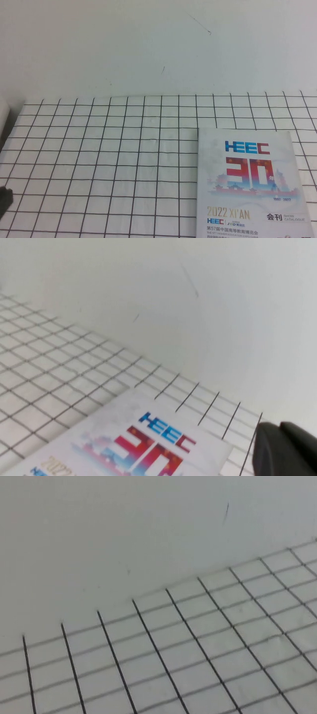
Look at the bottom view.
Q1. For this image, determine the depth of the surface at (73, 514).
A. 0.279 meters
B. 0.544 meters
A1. B

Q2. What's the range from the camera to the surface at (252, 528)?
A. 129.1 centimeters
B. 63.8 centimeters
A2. B

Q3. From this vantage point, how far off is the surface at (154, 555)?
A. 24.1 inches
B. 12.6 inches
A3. A

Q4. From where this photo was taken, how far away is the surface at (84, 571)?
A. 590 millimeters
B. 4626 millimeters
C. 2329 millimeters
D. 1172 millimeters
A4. A

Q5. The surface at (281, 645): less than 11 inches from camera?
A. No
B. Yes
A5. A

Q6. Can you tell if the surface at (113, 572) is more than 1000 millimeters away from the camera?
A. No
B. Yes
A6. A

